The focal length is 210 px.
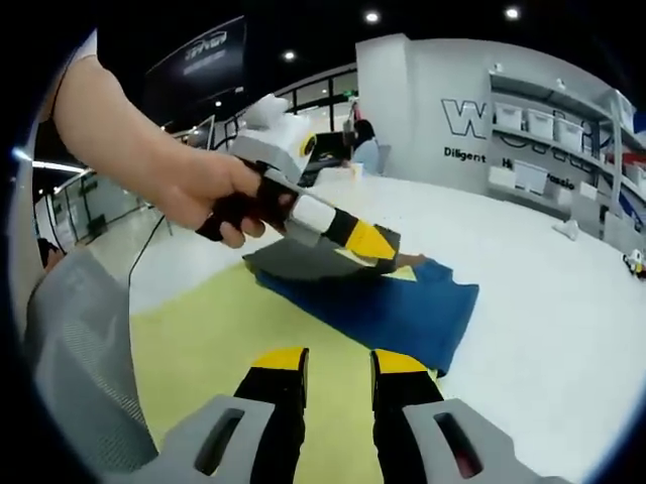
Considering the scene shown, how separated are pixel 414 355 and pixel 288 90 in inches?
201.16

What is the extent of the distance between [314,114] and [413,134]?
2.43m

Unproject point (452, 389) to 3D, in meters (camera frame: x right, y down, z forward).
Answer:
(0.107, 0.125, 0.144)

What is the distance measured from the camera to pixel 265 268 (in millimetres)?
321

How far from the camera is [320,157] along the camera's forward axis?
2.57 meters

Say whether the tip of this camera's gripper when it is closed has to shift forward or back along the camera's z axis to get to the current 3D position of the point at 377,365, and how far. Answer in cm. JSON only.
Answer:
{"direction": "back", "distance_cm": 3.9}

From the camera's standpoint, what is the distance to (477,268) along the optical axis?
0.31 metres

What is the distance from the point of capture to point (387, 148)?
6.823 feet

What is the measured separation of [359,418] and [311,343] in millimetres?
97

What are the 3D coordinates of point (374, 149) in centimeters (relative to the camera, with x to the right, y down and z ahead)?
(42.0, -109.4, 206.4)

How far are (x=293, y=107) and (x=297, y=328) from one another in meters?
5.01

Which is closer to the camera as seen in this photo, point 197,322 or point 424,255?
point 197,322

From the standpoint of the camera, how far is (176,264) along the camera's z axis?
0.37 m

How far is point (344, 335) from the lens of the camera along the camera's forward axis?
0.22 m

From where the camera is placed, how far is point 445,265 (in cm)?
32.5

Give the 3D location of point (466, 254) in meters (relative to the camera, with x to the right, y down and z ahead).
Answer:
(0.248, 0.004, 0.352)

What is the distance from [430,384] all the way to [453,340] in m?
0.14

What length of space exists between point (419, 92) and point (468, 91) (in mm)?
640

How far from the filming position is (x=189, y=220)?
16.1 centimetres

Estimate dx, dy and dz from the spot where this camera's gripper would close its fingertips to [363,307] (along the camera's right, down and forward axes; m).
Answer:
(0.023, 0.010, 0.124)

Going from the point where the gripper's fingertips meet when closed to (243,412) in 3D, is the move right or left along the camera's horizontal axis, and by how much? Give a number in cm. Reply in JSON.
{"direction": "left", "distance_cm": 4.2}

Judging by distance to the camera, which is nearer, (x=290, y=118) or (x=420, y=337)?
(x=290, y=118)

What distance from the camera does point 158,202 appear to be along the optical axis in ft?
0.46

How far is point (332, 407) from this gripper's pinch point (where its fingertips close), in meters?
0.08

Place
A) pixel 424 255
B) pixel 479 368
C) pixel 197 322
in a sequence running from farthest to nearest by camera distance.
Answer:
pixel 424 255 → pixel 197 322 → pixel 479 368

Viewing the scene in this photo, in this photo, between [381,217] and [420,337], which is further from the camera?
[381,217]

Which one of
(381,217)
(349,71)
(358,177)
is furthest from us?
(349,71)
